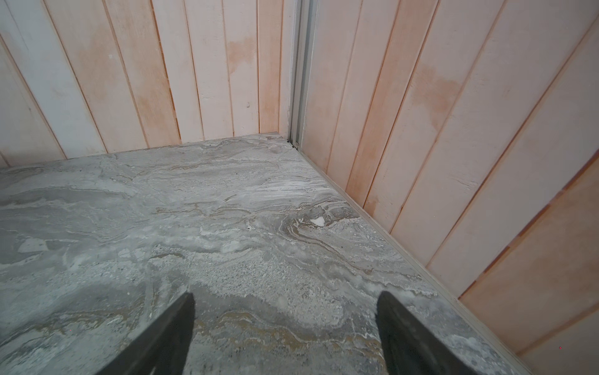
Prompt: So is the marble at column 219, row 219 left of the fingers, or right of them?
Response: The answer is left.

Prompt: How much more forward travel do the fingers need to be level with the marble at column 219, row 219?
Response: 186 mm.

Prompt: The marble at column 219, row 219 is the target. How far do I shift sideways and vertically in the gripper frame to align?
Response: You'd move 91 mm to the left and 90 mm down.

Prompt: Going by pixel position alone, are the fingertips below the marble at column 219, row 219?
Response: Yes.

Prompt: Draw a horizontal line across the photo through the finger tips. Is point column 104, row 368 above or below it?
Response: In the photo, point column 104, row 368 is below the finger tips.

